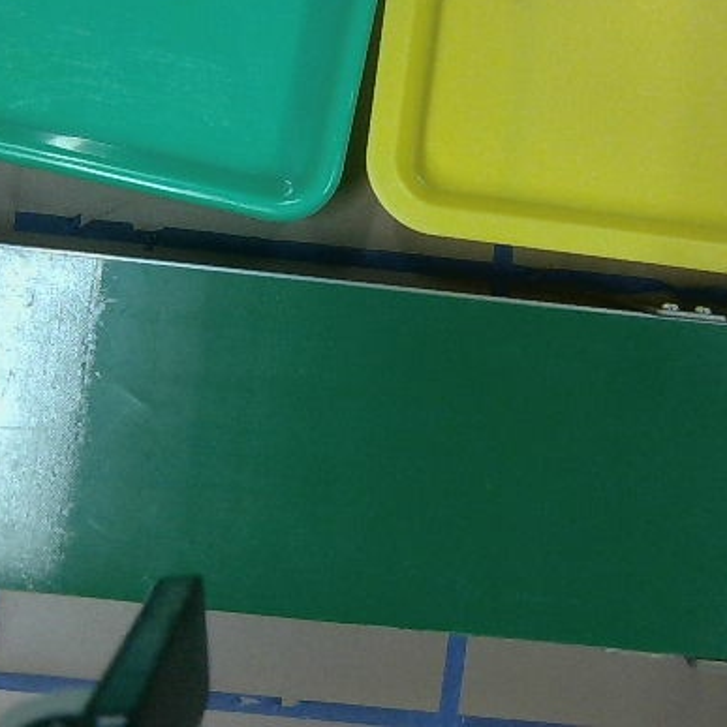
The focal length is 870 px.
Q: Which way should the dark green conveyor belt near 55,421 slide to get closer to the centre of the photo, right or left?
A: Right.
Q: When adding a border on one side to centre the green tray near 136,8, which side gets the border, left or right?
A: Left.
